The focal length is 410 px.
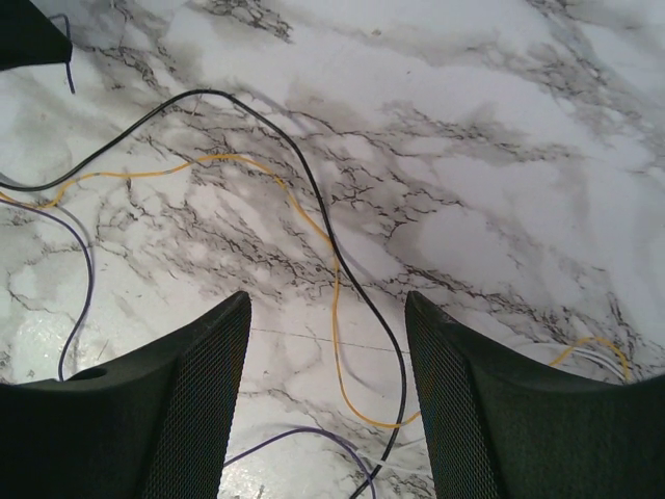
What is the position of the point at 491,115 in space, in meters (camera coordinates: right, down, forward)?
(0.099, -0.086, 0.256)

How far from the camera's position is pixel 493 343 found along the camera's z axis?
96mm

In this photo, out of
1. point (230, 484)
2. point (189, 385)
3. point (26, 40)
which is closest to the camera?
point (189, 385)

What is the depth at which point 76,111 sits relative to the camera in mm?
256

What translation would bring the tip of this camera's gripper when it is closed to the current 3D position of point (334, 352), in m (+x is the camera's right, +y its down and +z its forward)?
(0.005, 0.042, 0.095)

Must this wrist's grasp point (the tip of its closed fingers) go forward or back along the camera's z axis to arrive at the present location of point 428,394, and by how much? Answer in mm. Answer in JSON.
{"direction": "back", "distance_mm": 30}

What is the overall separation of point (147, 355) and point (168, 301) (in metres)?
0.169

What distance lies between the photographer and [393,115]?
256 millimetres

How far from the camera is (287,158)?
0.832 ft

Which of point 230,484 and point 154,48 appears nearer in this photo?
point 230,484

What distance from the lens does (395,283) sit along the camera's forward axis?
24.7 cm

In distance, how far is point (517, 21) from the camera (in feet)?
0.859

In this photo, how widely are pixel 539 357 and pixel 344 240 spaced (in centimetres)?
13.7

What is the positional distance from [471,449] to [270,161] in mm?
207

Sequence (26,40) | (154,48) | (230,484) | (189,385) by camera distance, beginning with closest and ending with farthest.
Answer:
(189,385)
(26,40)
(230,484)
(154,48)

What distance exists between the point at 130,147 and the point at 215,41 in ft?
0.285

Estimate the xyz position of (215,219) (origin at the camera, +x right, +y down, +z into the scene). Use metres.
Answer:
(-0.073, -0.019, 0.250)

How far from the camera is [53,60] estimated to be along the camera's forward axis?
0.716 ft

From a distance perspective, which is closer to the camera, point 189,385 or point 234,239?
point 189,385

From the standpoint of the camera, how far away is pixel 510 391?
6.4 cm

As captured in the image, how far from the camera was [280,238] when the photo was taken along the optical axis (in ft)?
0.818

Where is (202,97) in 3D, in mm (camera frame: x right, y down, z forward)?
(-84, -98, 257)

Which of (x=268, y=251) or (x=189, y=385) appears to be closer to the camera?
(x=189, y=385)

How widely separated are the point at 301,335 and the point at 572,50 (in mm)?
250

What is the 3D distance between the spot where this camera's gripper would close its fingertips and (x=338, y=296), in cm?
9.8

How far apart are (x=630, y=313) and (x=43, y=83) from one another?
0.394 metres

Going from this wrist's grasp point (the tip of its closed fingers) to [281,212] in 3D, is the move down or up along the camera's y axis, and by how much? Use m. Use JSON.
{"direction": "up", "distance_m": 0.042}
